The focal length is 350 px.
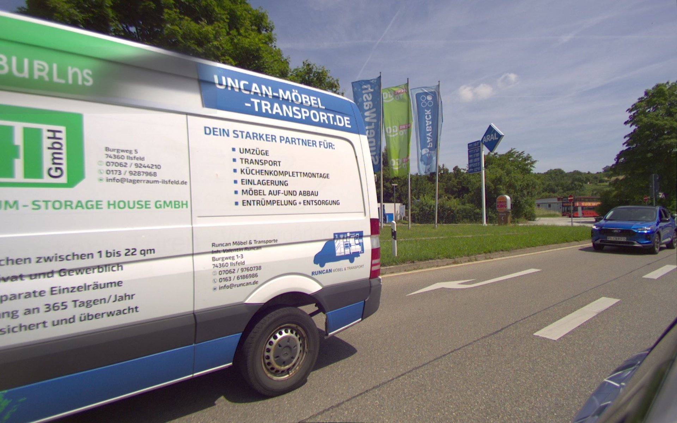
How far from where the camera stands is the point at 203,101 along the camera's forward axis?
2.58 metres

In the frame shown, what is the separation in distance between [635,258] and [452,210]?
25026mm

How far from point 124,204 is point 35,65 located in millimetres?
879

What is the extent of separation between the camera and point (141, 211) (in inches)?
88.8

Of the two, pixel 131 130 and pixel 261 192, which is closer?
pixel 131 130

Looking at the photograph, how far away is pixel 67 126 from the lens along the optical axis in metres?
2.06

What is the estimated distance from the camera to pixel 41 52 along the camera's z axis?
204 centimetres

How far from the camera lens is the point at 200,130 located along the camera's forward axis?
8.42 feet

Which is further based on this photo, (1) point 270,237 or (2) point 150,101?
(1) point 270,237

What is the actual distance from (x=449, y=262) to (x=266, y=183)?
26.6ft

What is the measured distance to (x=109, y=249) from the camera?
2.10 meters

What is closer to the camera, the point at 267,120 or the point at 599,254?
the point at 267,120

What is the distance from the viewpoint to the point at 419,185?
4454 cm

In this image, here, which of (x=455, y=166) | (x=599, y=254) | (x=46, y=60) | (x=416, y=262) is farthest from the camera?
(x=455, y=166)

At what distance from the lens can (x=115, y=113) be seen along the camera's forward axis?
2230 mm

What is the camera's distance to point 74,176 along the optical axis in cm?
205

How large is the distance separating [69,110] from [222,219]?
1107 mm

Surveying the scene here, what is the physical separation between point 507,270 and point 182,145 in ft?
27.5

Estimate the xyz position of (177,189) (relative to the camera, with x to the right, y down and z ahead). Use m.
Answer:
(-1.07, -0.12, 2.39)

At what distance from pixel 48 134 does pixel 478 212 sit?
37.8 metres

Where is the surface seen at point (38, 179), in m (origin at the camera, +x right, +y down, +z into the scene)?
(-1.64, -0.15, 1.94)

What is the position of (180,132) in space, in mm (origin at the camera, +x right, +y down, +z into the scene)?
(-1081, -512, 2465)

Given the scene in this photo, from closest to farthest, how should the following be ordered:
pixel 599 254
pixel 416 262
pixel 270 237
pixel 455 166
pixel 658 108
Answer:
pixel 270 237 < pixel 416 262 < pixel 599 254 < pixel 658 108 < pixel 455 166
